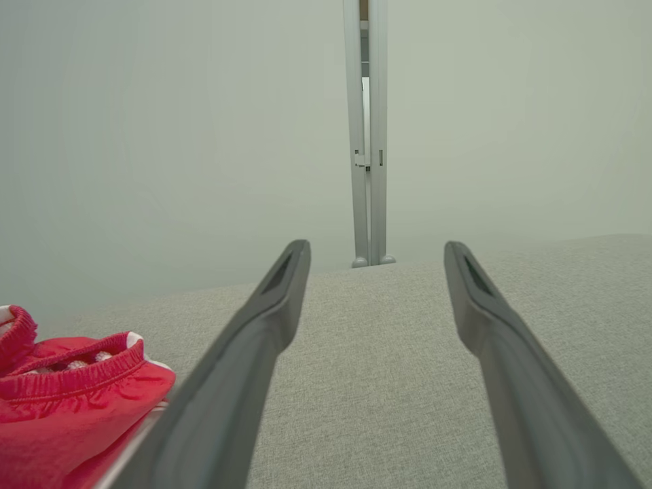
### Measure the point at (155, 314) to the point at (312, 440), straight line.
a: 13 centimeters
b: 28 centimeters
b

### I need to know which is nearer the camera, the point at (595, 346) or the point at (312, 440).
a: the point at (595, 346)
b: the point at (312, 440)
b

### How big is the depth gap between the point at (227, 171) and the point at (155, 314)?
a: 6 centimeters
b: 59 centimeters
c: 28 centimeters
d: 13 centimeters
c

### Judge whether the point at (309, 358) lies more than 20 centimeters away from the camera.
a: No
b: Yes
b

### How far back from the lens is the point at (627, 48)?
a: 68 centimeters
b: 43 centimeters
c: 107 centimeters
d: 168 centimeters
a

### how far the point at (517, 403) from the point at (227, 171)
a: 72 centimeters
b: 22 centimeters
c: 40 centimeters
d: 129 centimeters
a

